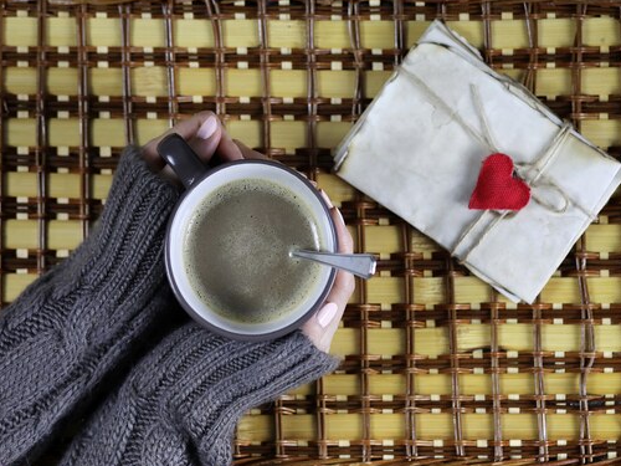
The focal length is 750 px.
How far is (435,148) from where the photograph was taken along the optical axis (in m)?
0.68

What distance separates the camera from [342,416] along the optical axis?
0.71 m

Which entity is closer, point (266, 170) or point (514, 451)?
point (266, 170)

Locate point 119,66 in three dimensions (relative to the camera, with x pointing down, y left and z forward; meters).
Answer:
(-0.16, 0.18, 0.70)

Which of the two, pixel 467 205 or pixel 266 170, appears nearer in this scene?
pixel 266 170

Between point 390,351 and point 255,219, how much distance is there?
222mm

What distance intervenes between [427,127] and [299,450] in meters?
0.32

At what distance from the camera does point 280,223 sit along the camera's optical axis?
57 cm

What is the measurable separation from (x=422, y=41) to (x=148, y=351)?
14.6 inches

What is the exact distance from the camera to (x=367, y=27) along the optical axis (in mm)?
703

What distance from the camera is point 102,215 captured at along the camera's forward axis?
64cm

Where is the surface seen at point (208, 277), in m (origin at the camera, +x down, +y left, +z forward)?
(0.03, 0.08, 0.57)

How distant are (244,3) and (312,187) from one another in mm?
239

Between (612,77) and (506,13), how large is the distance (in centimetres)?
12

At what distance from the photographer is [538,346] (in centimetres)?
71

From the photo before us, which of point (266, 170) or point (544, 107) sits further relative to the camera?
point (544, 107)

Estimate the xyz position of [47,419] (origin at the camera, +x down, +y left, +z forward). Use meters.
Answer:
(0.16, 0.23, 0.65)

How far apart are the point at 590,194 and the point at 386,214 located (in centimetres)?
18

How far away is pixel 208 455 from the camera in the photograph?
0.62 m

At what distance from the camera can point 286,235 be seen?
57cm

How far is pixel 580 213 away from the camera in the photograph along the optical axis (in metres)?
0.68
